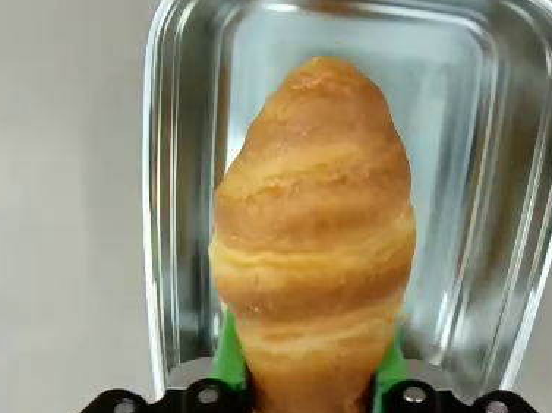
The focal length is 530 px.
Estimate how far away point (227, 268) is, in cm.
11.4
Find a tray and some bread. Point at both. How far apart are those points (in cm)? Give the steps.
Tray: at (473, 59), depth ~ 18.9 cm
Bread: at (314, 242), depth ~ 10.8 cm
Difference across the image ~ 8.2 cm
Depth difference = 18.9 - 10.8 = 8.1 cm
Total distance = sqrt(difference across the image**2 + depth difference**2) = sqrt(8.2**2 + 8.1**2) = 11.5 cm
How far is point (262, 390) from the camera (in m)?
0.114
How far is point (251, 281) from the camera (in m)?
0.110
